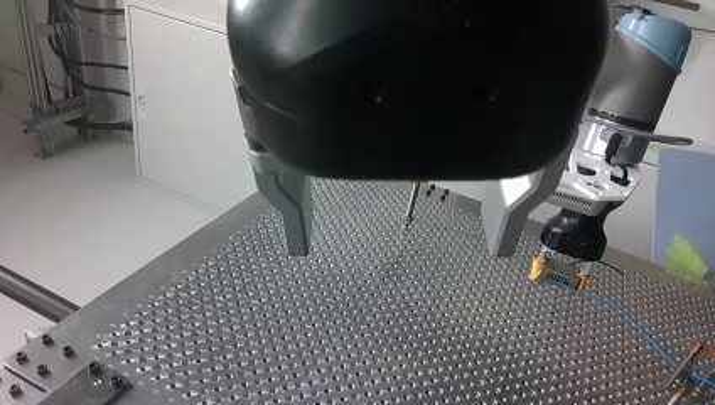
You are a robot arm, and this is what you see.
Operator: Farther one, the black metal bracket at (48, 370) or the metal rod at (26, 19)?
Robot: The metal rod.
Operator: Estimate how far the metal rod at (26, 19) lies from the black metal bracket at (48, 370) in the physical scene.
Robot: 2001 mm.
